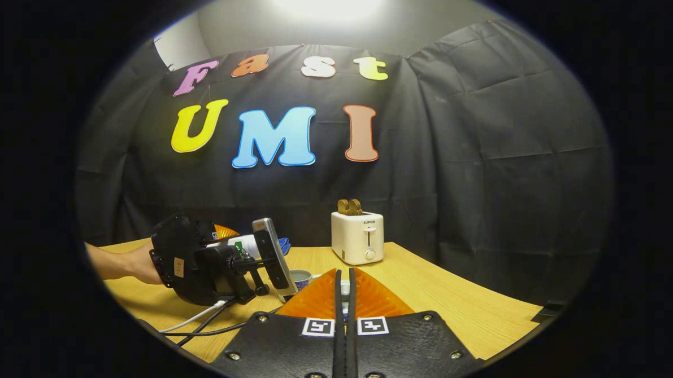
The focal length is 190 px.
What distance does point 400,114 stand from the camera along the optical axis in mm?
814

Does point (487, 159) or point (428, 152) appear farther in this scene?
point (428, 152)

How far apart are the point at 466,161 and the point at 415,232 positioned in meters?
0.390

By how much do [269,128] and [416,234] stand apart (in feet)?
2.701

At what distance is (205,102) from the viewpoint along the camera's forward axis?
2.201ft

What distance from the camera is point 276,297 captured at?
0.974ft

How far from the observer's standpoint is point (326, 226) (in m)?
0.732

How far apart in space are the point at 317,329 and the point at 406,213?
0.755 m

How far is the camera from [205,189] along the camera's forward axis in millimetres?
650

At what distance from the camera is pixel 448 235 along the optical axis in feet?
1.806

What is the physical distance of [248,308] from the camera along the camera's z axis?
9.45 inches

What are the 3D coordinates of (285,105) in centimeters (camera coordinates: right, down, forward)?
(-24.2, -45.4, 75.1)

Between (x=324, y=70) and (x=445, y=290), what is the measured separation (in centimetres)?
119.3

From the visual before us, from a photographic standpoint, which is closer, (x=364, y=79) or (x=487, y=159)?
(x=487, y=159)

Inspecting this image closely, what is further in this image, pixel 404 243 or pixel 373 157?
pixel 373 157

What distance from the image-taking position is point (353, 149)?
2.546 feet

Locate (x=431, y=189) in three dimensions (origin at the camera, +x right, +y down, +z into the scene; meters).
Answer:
(0.392, 0.002, 0.669)

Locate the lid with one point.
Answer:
[344, 290]
